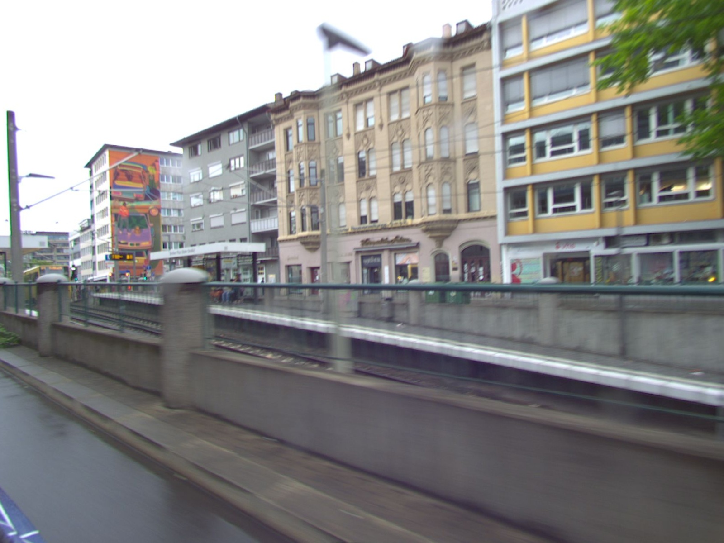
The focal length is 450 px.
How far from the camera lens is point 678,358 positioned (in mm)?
10772

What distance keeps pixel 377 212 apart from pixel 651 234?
17786mm

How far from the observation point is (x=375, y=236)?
34719 mm

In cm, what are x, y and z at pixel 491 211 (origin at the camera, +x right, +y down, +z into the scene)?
(821, -367, 2896)

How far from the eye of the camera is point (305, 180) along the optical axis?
124ft

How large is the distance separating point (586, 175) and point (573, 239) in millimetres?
3529

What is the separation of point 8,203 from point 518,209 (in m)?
25.2

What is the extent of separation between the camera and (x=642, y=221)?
24.1 m

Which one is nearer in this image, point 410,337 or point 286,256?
point 410,337

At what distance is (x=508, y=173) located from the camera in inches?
1118

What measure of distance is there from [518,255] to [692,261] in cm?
860

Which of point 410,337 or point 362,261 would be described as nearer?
point 410,337

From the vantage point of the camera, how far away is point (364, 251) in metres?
35.6

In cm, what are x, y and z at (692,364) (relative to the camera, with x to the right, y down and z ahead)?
(761, 210, 1062)

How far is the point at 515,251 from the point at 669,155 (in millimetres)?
9040

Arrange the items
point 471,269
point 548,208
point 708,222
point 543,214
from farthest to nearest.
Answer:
point 548,208 → point 471,269 → point 543,214 → point 708,222

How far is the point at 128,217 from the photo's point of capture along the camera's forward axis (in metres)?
71.8

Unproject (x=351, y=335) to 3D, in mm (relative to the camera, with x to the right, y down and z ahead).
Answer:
(-332, 2009, 14588)

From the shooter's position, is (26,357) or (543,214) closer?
(26,357)

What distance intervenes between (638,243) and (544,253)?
4.82 m

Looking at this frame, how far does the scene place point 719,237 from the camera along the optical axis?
884 inches

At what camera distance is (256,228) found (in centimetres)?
4370

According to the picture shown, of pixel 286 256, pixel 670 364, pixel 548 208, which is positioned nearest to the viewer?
pixel 670 364
